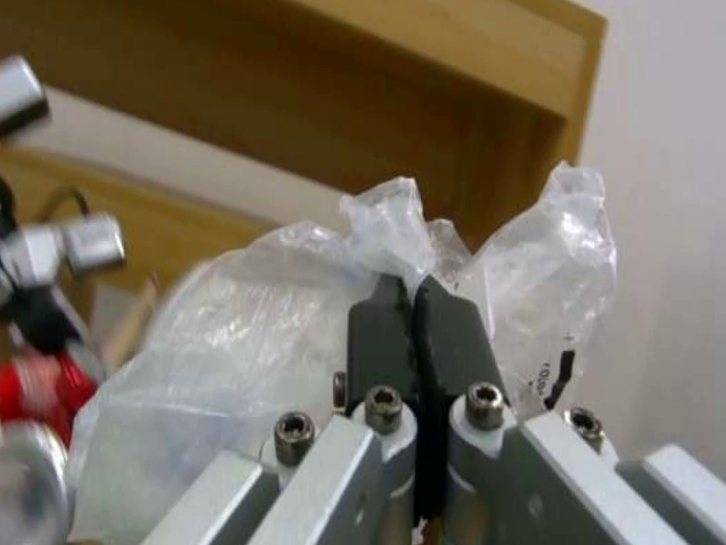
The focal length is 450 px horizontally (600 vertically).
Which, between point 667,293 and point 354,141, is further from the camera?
point 667,293

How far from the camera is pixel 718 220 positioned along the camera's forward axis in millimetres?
1344

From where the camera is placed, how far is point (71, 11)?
76.3 centimetres

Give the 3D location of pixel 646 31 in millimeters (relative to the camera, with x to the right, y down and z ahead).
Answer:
(797, -507, 1251)

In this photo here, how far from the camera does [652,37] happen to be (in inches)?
49.42

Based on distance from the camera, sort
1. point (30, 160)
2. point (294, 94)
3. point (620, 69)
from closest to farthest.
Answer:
point (30, 160)
point (294, 94)
point (620, 69)

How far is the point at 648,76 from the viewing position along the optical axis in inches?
49.86

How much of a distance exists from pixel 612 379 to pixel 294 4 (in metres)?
1.283

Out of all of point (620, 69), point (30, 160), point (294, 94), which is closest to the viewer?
point (30, 160)

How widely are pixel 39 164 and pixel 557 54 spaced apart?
617 mm

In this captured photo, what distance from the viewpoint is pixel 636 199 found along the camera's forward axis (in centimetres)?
130.0

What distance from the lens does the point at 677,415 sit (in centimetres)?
139.7

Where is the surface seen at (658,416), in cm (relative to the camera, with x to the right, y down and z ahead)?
(94.2, 34.4, 138.8)

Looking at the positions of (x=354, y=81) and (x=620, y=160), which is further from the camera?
(x=620, y=160)

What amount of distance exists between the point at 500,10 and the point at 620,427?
1210 millimetres

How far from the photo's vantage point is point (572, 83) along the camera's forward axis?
1.819 ft

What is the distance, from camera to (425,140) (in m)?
0.872

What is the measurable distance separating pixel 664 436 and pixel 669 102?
2.545 feet

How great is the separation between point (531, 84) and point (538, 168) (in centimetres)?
9.7

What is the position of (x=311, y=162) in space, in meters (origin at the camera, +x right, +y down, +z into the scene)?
(-0.097, -0.155, 0.851)

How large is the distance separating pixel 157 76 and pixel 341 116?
32.9 centimetres

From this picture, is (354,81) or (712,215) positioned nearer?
(354,81)

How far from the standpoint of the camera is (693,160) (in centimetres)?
131.2
